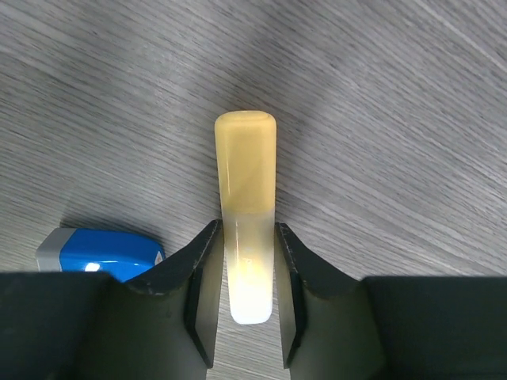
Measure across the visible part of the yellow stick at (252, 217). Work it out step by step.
Physical size ≈ 2.2 cm
Opposite edges: (223, 217), (274, 217)
Size in pixels = 274 - 223 = 51 px
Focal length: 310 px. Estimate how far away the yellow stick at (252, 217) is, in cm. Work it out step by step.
Distance from the camera = focal length · physical size / size in pixels = 310 · 2.2 / 51 = 13.4 cm
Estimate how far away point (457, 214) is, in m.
0.161
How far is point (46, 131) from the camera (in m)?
0.130
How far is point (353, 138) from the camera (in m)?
0.138
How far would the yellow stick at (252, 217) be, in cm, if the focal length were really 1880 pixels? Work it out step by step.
Distance from the camera = focal length · physical size / size in pixels = 1880 · 2.2 / 51 = 81.1 cm
